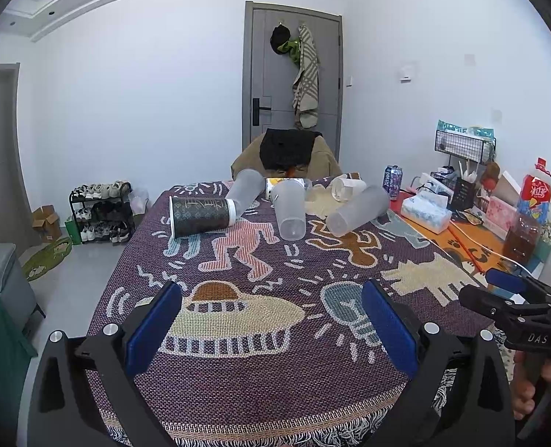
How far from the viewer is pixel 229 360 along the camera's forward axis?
0.216m

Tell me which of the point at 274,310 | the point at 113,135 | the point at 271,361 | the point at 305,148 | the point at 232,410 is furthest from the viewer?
the point at 113,135

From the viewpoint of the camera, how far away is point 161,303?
0.291ft

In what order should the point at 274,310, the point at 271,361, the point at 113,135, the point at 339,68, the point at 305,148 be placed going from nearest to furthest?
the point at 271,361 → the point at 274,310 → the point at 305,148 → the point at 113,135 → the point at 339,68

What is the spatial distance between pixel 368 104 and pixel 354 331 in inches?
66.79

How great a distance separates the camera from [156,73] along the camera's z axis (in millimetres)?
1355

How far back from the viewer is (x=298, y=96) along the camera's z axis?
5.344 ft

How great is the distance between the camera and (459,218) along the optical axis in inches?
23.82

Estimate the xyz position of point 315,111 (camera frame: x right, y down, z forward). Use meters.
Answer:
(0.336, -0.919, 1.683)

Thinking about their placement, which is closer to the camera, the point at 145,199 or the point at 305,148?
the point at 305,148

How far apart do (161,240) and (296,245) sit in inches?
10.87

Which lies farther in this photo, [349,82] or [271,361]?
[349,82]

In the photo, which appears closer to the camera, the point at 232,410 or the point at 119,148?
the point at 232,410

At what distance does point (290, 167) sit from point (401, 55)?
3.492 feet

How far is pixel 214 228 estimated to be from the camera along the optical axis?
1.536 ft

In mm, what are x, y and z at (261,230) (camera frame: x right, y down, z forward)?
(-31, 15, 491)

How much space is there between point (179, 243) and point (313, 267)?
0.267 metres

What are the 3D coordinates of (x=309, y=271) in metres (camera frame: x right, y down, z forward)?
(0.057, 0.080, 0.371)

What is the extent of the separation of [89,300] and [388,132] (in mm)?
2318

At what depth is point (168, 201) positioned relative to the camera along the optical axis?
0.572 meters

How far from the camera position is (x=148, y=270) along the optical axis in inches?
13.16

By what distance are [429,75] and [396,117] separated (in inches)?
15.81

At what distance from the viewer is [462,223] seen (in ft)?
1.863
